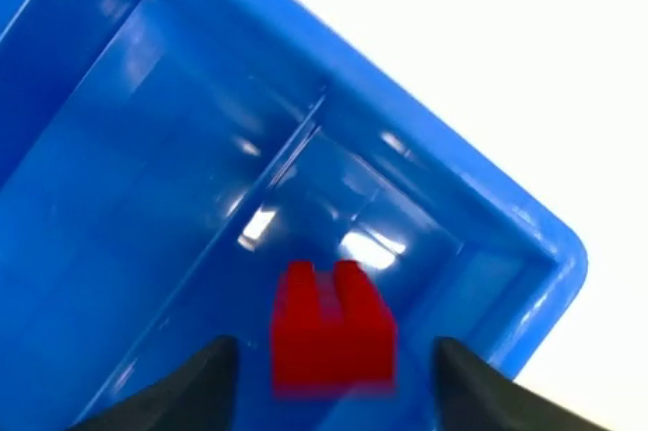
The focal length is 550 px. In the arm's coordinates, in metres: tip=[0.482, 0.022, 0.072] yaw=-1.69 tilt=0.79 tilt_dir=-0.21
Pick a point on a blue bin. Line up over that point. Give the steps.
Blue bin: pixel (126, 129)
Where the gripper would land: (332, 348)
Error right in the picture ≈ -0.074 m
Error up in the picture ≈ 0.072 m
Picture right, in the arm's axes = (cos(yaw), sin(yaw)) = (cos(-1.69), sin(-1.69)) = (-0.119, -0.993)
Picture up, in the arm's axes = (-sin(yaw), cos(yaw)) = (0.993, -0.119)
Move = error right × picture right + error up × picture up = -0.074 × (-0.119, -0.993) + 0.072 × (0.993, -0.119) = (0.080, 0.065) m
New position = tip + move = (0.482, 0.022) + (0.080, 0.065) = (0.562, 0.087) m
Distance to move = √(0.080² + 0.065²) = 0.103 m
Lined up before moving (within 0.02 m)? 0.103 ≥ 0.02, so no
